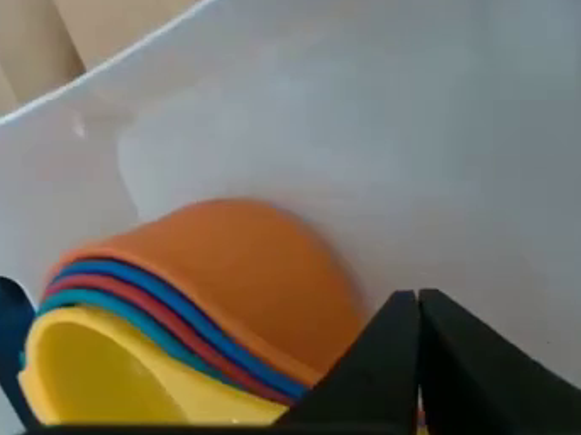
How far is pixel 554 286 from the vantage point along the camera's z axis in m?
0.13

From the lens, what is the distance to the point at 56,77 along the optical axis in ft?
0.71

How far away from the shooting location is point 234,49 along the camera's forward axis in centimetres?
16.3

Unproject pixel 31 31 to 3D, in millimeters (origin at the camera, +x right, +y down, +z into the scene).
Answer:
(-95, -69, 215)

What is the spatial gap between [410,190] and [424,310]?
0.06 m

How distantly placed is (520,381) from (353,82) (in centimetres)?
10.0

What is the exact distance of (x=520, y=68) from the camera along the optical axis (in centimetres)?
12.0

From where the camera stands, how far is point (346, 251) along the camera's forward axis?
16.6 centimetres

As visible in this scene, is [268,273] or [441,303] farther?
[268,273]

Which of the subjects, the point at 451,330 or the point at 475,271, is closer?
the point at 451,330

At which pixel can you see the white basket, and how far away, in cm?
(495, 112), 12.7 cm

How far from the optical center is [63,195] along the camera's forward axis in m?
0.19

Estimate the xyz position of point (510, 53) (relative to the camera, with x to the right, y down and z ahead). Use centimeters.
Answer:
(5.0, -3.8, 12.0)

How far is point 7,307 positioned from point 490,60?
157 mm

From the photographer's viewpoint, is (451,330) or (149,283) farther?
(149,283)

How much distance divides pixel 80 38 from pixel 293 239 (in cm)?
11.0

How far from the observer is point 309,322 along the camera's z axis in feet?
0.45

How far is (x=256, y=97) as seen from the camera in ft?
0.54
